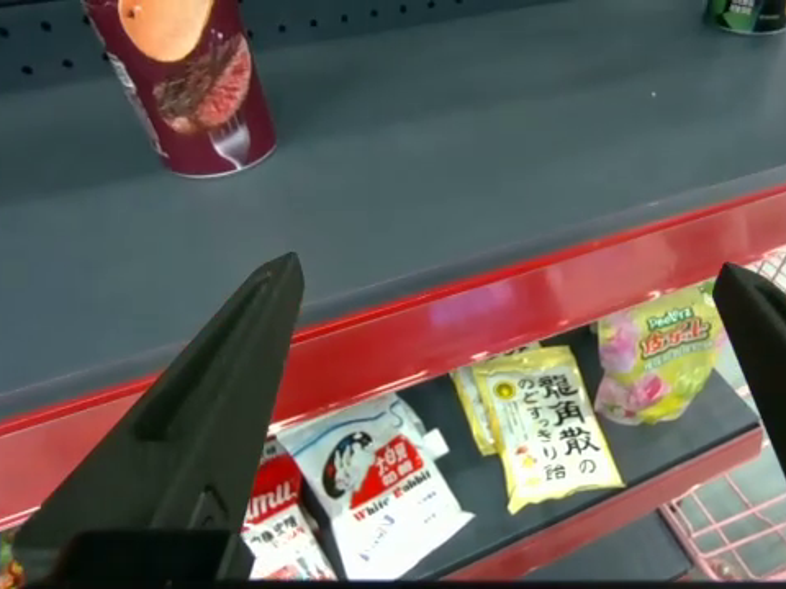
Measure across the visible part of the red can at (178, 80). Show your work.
Real size ≈ 6.7 cm
Endpoints: (127, 96), (253, 58)
Size in the image = sqrt((253 - 127)^2 + (96 - 58)^2) = 132 px
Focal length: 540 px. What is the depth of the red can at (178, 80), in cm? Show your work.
Depth = focal length * real size / size in the image = 540 * 6.7 / 132 = 27.4 cm
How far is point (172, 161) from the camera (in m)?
0.29
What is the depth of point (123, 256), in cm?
25.0
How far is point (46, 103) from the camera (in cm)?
36.5
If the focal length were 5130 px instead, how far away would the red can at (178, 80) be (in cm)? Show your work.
Depth = focal length * real size / size in the image = 5130 * 6.7 / 132 = 260.4 cm
